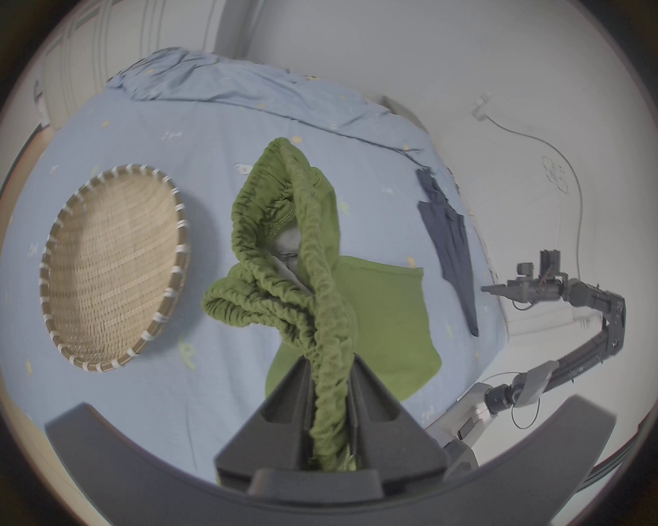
Pixel column 187, row 299 and pixel column 295, row 119: which is further from the camera?
Answer:
Pixel column 295, row 119.
Of pixel column 465, row 240 and pixel column 195, row 172, which is a longer way from the camera?
Answer:
Pixel column 465, row 240.
Nearer to camera: pixel column 416, row 108, or pixel column 171, row 336?
Answer:
Pixel column 171, row 336.
Estimate the distance between the camera and pixel column 199, row 343. Roughly is fine.
Answer:
20 cm.
